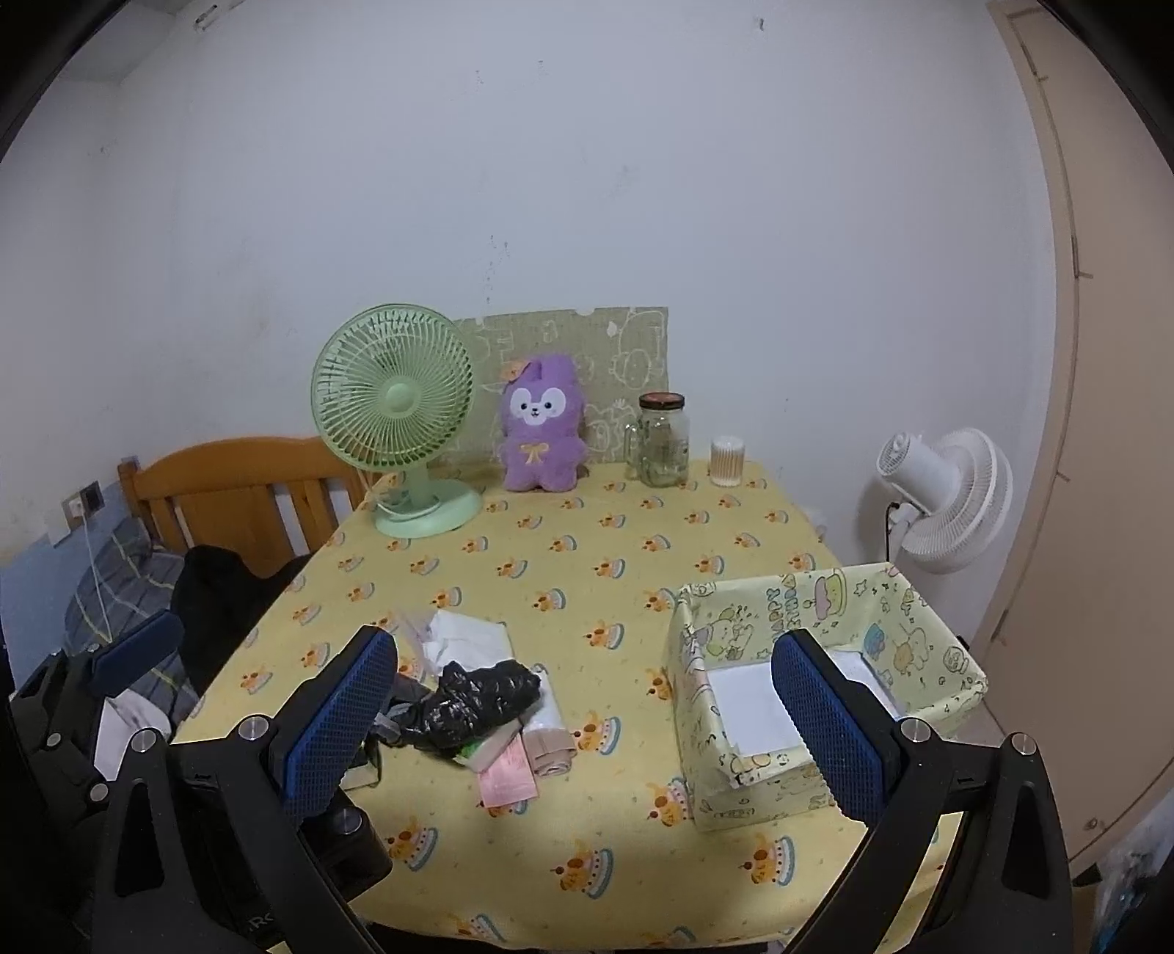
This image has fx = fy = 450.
(1) If a robot asked for the item further left, in the camera's view, chose wrongly, which did it take, the dark lid or the white fan near column 955, row 485?
Solution: the white fan
(2) Which direction, left or right, would the dark lid need to go to end up on the other side of the white fan near column 955, row 485 as seen by the camera?
Solution: right
